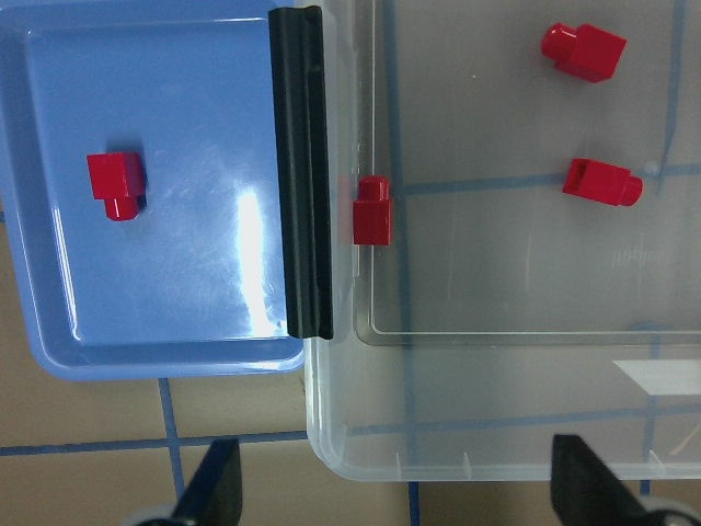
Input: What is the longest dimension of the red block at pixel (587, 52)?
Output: 6.1 centimetres
